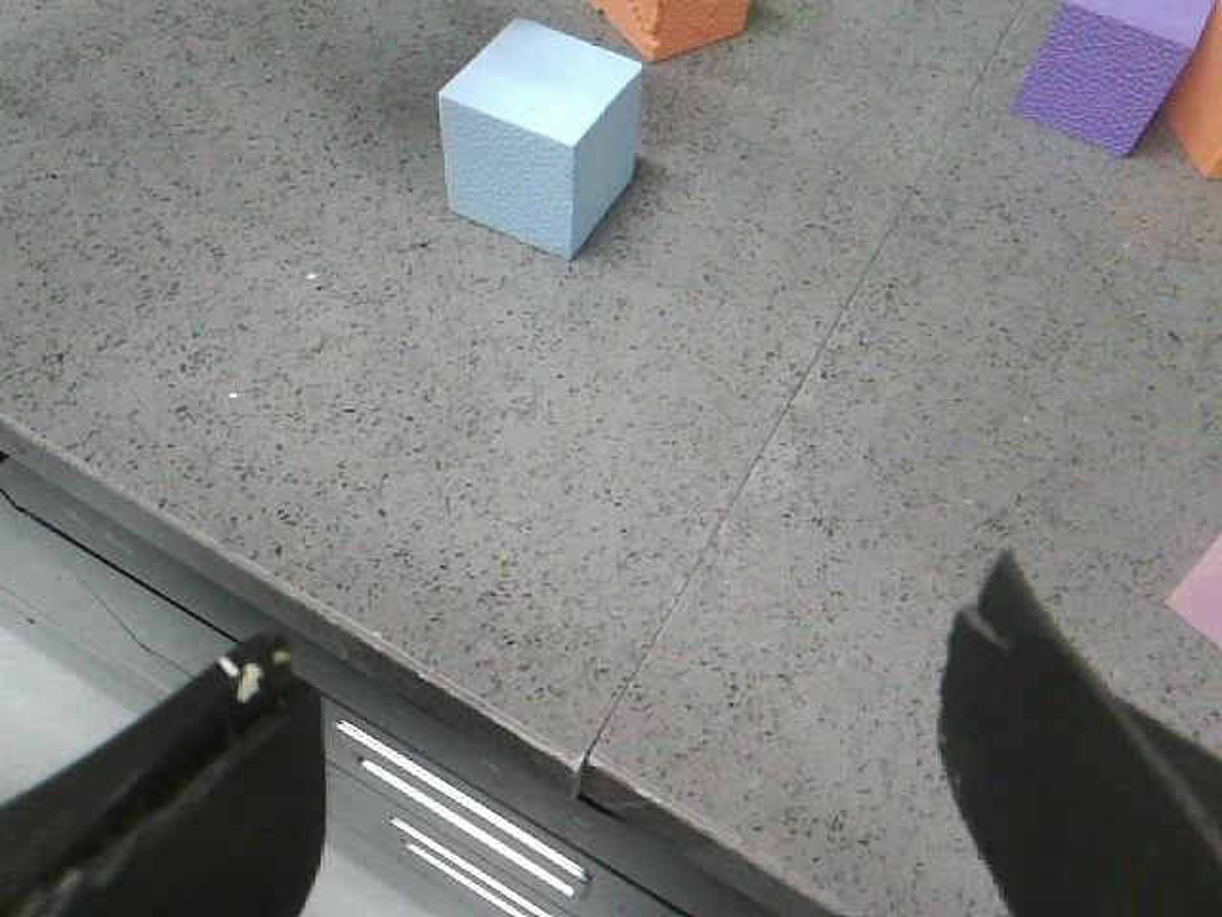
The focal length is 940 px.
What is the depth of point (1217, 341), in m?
0.394
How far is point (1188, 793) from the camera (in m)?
0.075
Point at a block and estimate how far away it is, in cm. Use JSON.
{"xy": [541, 115], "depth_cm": 35.5}
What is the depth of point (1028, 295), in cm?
40.2
